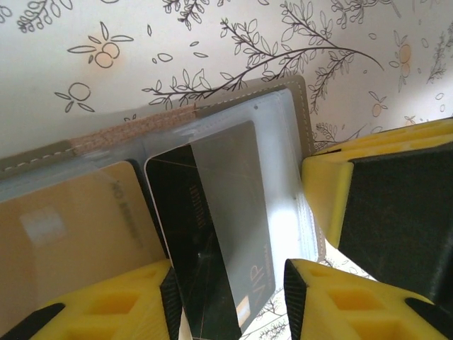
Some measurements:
Sweeping a sheet leftward across the whole view, which ends up covered last: the dark card at column 213, row 234 or the tan card at column 64, row 234? the tan card
If the camera were pointing due north, would the tan card at column 64, row 234 be east or west of the dark card at column 213, row 234? west
